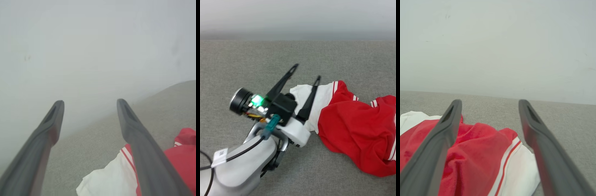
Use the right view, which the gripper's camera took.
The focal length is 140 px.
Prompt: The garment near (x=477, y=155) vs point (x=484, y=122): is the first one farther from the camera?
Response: No

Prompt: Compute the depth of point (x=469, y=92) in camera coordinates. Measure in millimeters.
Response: About 657 millimeters

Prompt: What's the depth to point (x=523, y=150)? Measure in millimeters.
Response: About 247 millimeters

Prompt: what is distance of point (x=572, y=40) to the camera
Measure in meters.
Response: About 0.52 meters

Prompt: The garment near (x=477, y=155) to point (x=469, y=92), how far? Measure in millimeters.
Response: About 515 millimeters

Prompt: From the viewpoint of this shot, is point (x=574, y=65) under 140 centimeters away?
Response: Yes

